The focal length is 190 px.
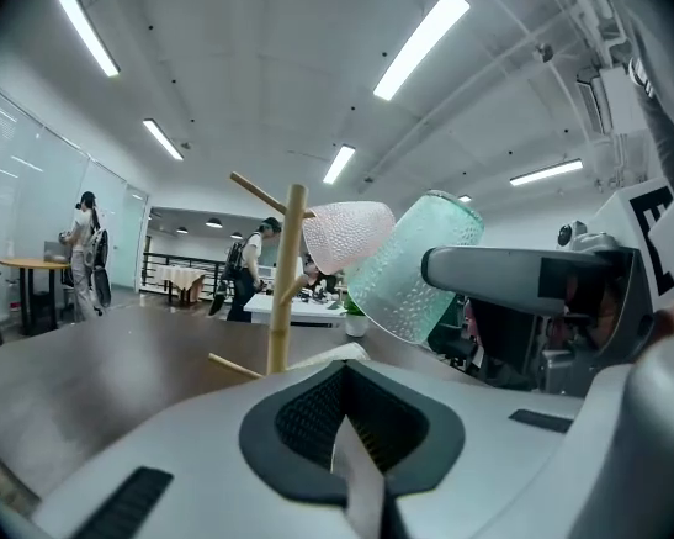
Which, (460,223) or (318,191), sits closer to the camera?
(460,223)

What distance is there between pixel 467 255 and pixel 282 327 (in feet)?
0.57

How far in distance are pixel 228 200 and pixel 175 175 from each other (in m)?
1.57

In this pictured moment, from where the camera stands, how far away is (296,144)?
3.44 meters

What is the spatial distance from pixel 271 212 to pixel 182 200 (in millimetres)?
2238

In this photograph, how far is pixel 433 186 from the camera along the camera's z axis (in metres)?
4.09

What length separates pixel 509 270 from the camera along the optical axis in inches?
2.72

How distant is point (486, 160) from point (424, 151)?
1217 millimetres

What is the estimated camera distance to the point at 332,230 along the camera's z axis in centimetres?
18.0

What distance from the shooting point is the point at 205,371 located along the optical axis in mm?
341

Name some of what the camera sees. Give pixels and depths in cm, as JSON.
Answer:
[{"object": "green cup", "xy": [412, 269], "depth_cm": 11.6}, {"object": "post", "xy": [286, 283], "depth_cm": 18.7}]

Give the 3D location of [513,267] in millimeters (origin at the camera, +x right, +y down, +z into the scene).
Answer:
(83, -1, 68)

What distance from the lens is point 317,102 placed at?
7.815 feet

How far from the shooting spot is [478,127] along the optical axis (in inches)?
80.46

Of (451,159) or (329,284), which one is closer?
(329,284)

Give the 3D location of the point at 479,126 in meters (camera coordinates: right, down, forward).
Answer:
(2.172, -2.204, 2.006)

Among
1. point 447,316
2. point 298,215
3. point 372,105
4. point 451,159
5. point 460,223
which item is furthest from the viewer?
point 451,159

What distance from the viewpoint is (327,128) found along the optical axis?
2.96 metres
